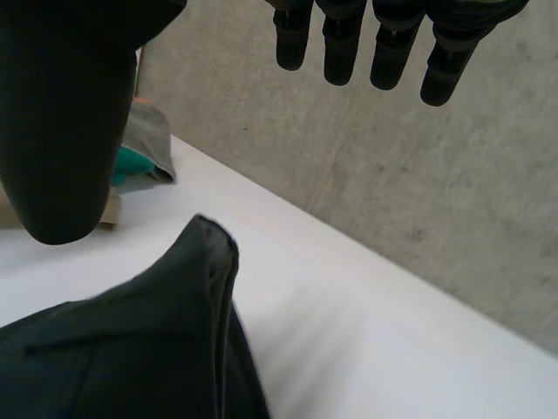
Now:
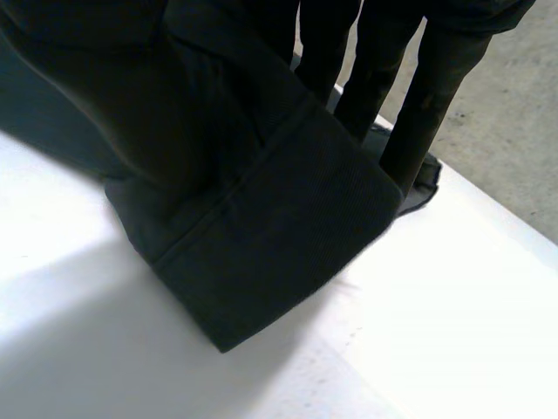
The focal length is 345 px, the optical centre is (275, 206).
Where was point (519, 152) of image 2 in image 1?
[478, 260]
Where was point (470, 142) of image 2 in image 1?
[433, 254]
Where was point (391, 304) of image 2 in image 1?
out of view
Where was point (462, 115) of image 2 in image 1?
[420, 231]
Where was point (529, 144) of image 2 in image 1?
[485, 252]
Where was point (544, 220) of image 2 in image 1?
[519, 320]
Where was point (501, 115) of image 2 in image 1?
[454, 229]
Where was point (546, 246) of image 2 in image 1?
[523, 356]
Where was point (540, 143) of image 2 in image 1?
[495, 251]
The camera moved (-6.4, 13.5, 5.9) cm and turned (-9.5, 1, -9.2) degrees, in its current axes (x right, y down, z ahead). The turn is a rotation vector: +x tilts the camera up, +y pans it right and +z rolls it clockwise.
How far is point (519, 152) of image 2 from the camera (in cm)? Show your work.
Same point in image 1: (478, 260)
Lens distortion: small
With the camera's turn undone = (478, 260) rotated by (9.5, -1, 9.2) degrees = (460, 233)
Shift in y = 233 - 152 = 81 px
Pixels from centre = 233 - 206 = 27 px
Depth = (focal length * move down - pixels from centre * move ahead) / shift = (345 * 13.5 - 27 * 5.9) / 81 = (4657.5 - 159.3) / 81 = 4498.2 / 81 = 55.5 cm
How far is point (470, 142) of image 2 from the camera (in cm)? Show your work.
Same point in image 1: (433, 254)
Lens distortion: small
With the camera's turn undone = (433, 254) rotated by (9.5, -1, 9.2) degrees = (419, 220)
Shift in y = 220 - 142 = 78 px
Pixels from centre = 220 - 206 = 14 px
Depth = (focal length * move down - pixels from centre * move ahead) / shift = (345 * 13.5 - 14 * 5.9) / 78 = (4657.5 - 82.6) / 78 = 4574.9 / 78 = 58.7 cm
